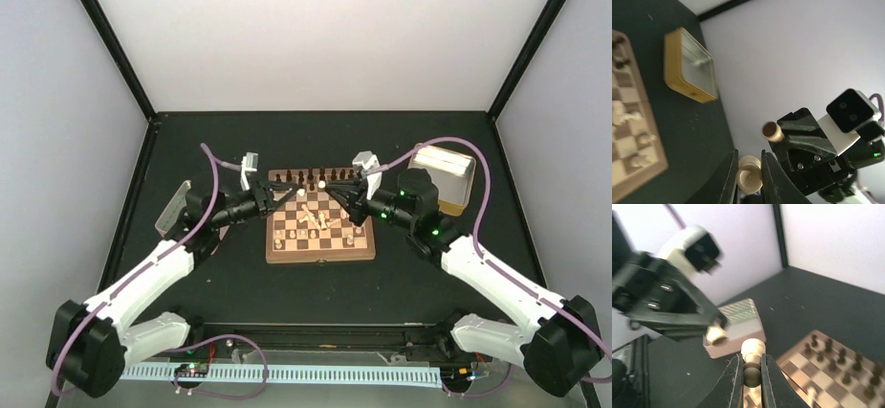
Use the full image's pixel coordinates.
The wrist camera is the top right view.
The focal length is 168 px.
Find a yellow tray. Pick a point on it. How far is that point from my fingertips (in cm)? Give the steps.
Where the fingertips would meet: at (750, 160), depth ~ 9.6 cm
Yellow tray: at (671, 64), depth ~ 44.7 cm
Ahead = object depth - fingertip depth = 44.7 - 9.6 = 35.1 cm
Right of the fingertips ~ -20.8 cm
Down from the fingertips ~ -13.8 cm
Straight-line distance = sqrt(ahead**2 + right**2 + down**2) = sqrt(35.1**2 + (-20.8)**2 + (-13.8)**2) = 43.1 cm
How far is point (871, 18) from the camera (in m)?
0.635
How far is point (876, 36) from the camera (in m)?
0.633
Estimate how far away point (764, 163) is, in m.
0.074
